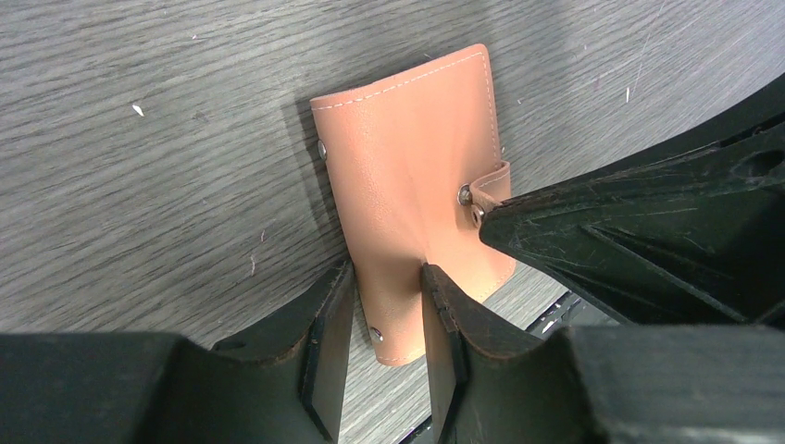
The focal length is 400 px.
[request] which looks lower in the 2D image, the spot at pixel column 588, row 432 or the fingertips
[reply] The spot at pixel column 588, row 432.
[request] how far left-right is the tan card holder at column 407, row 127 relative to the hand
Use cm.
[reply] Right: 0.8 cm.
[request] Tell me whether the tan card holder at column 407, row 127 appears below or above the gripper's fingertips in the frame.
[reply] Above.
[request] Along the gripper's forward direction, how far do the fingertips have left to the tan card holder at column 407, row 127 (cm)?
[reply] ~2.6 cm.
